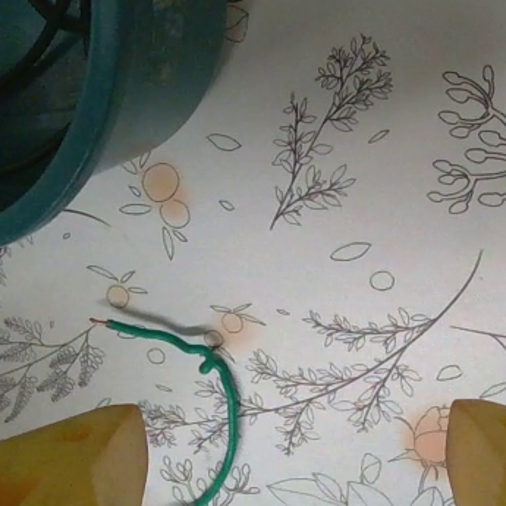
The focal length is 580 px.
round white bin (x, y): not in this picture
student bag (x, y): student bag not found
gripper advance to level with the teal bin at pixel [147, 9] (metres): 0.030
